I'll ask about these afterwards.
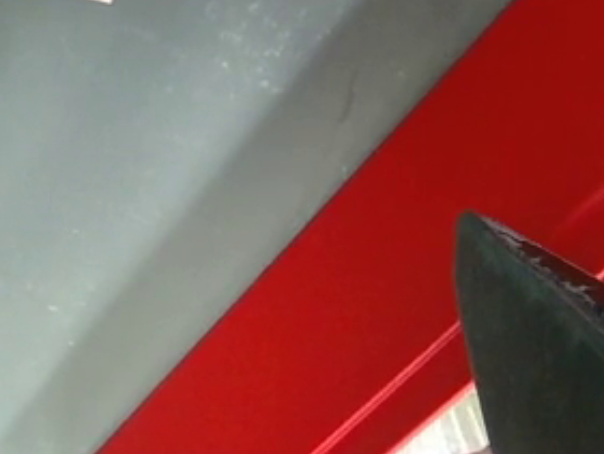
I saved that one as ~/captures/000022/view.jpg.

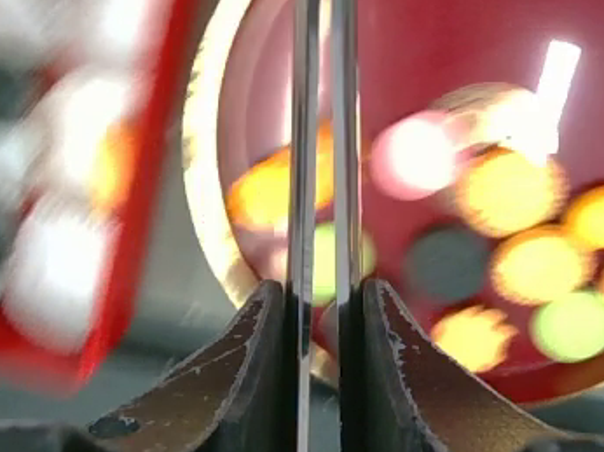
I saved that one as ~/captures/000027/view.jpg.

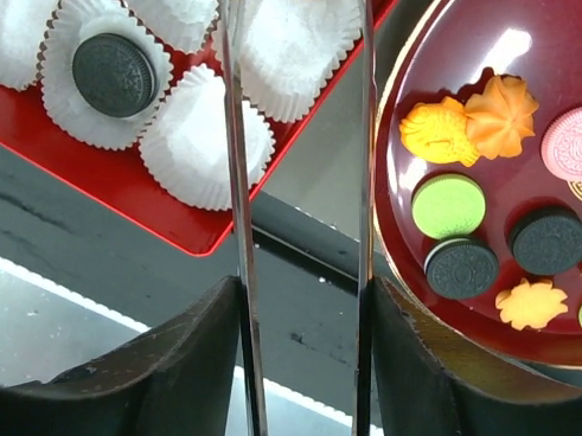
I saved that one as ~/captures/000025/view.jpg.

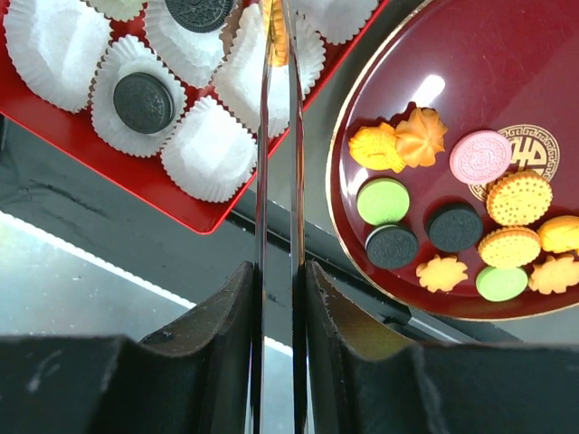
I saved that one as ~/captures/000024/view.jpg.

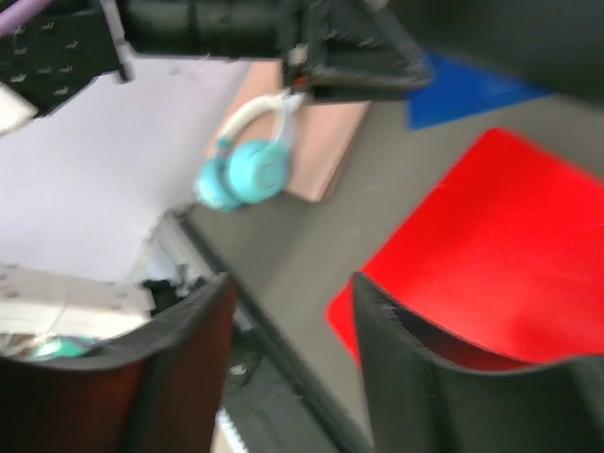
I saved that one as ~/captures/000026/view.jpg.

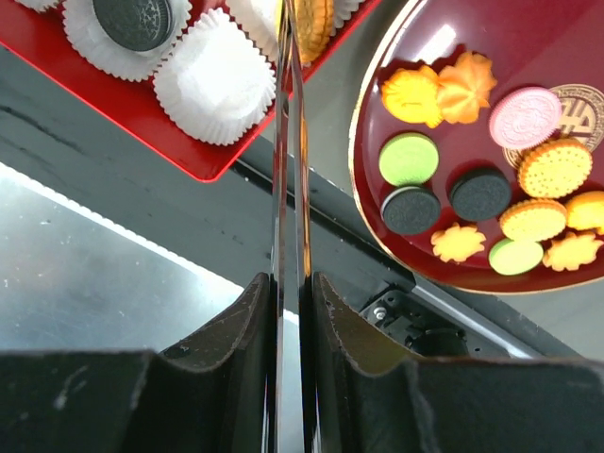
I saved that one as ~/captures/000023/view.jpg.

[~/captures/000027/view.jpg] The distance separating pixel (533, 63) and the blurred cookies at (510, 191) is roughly 68 millimetres.
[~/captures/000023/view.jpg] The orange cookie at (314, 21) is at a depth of 201 millimetres.
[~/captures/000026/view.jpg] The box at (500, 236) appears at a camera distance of 304 millimetres.
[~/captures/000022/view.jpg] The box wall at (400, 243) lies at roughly 178 millimetres from the camera.
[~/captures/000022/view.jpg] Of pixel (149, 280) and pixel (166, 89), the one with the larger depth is pixel (149, 280).
